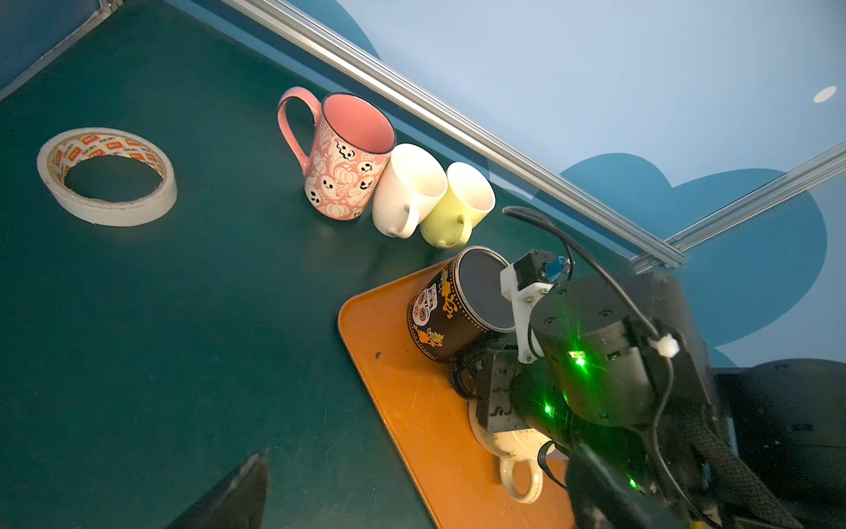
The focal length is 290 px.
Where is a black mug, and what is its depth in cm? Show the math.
Location: (457, 315)
Opposite edges: (444, 266), (478, 338)
Apparent size = sqrt((478 - 444)**2 + (338 - 266)**2) = 80 px
True size ~ 8.2 cm
Distance = focal length * true size / apparent size = 290 * 8.2 / 80 = 29.7 cm
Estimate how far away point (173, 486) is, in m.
0.229
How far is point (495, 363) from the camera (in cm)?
23.8
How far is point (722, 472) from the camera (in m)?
0.132
